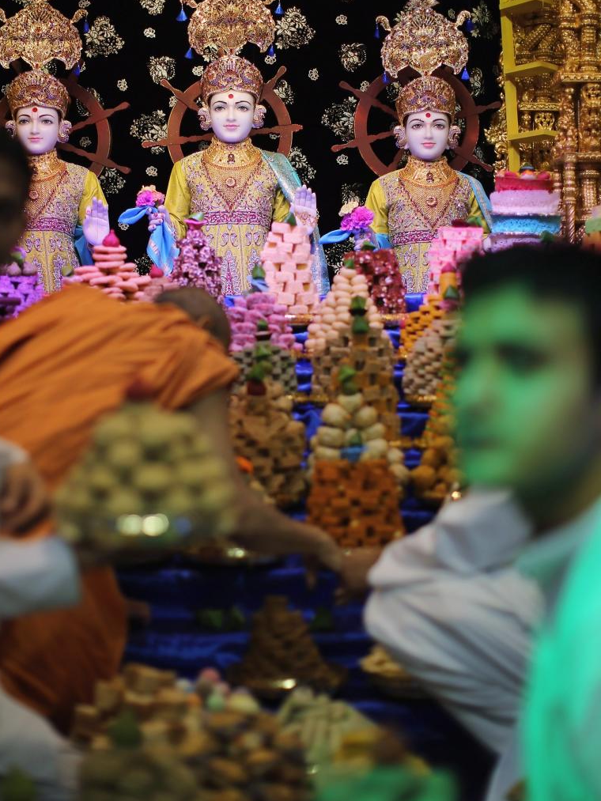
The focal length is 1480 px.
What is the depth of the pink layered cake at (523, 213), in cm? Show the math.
Edges: (524, 167), (524, 242)
True span ≈ 30.5 cm
Span in pixels = 242 - 167 = 75 px
Distance = focal length * true span / span in pixels = 1480 * 30.5 / 75 = 601.9 cm
